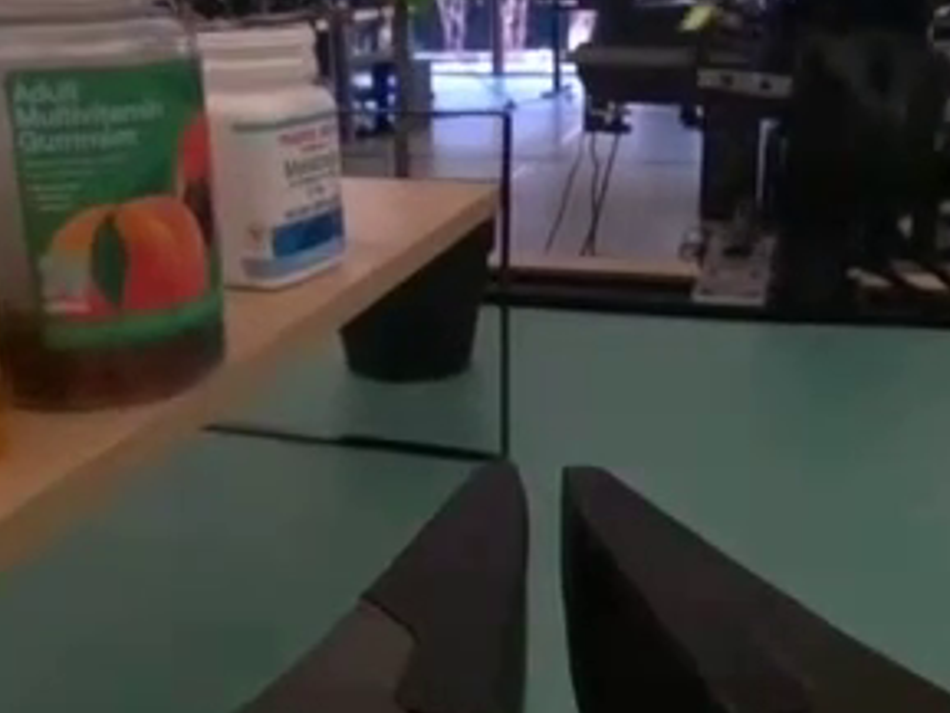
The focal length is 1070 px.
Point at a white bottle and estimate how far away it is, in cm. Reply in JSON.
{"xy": [271, 103], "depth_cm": 35.3}
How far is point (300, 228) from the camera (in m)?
0.37
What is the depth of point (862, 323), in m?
0.75
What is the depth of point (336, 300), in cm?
36.1
